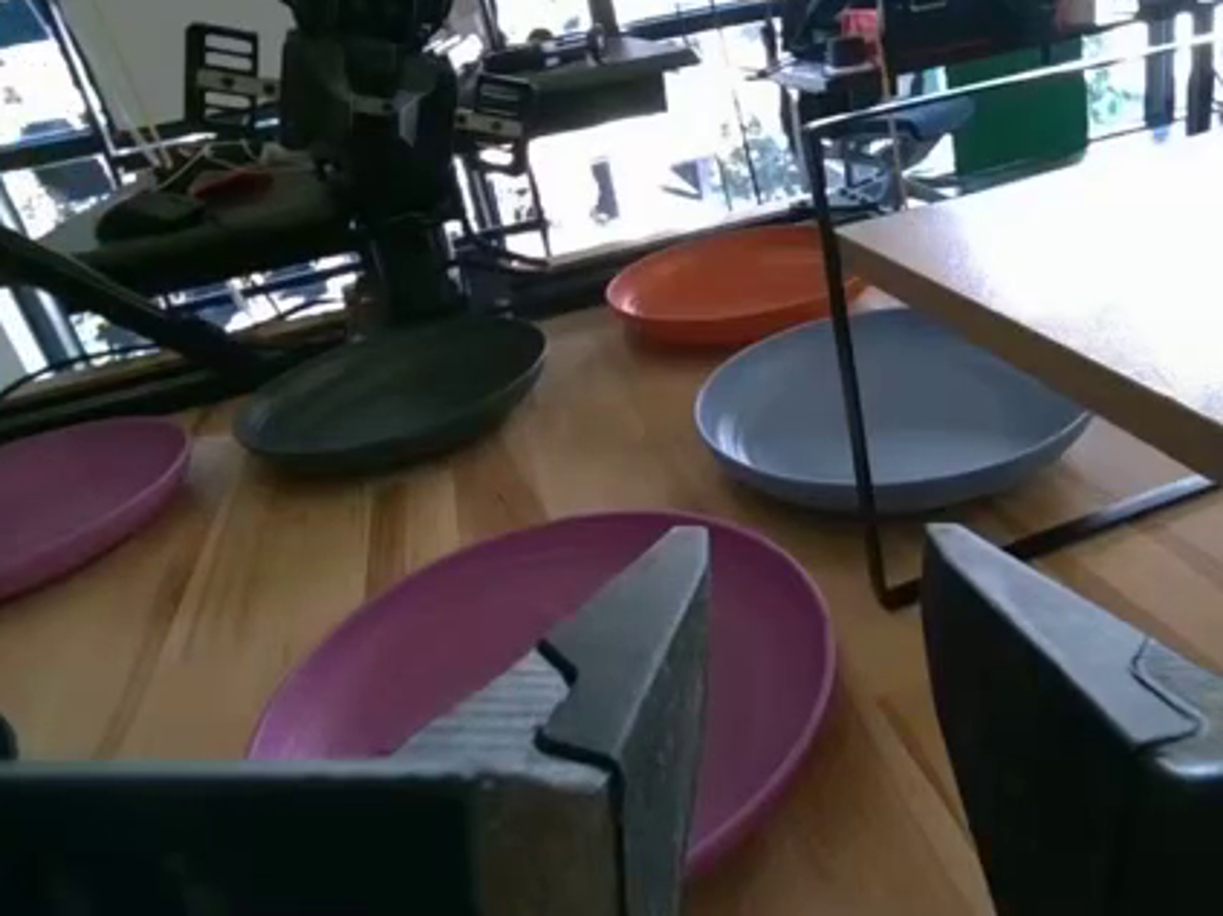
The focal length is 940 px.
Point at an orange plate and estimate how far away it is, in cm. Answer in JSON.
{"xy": [730, 287], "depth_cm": 71.5}
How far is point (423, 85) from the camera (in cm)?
51.9
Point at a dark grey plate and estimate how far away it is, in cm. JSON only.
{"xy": [409, 391], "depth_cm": 62.1}
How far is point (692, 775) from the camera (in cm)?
8.8
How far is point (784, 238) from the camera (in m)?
0.746
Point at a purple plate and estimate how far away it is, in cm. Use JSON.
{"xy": [435, 637], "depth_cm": 37.0}
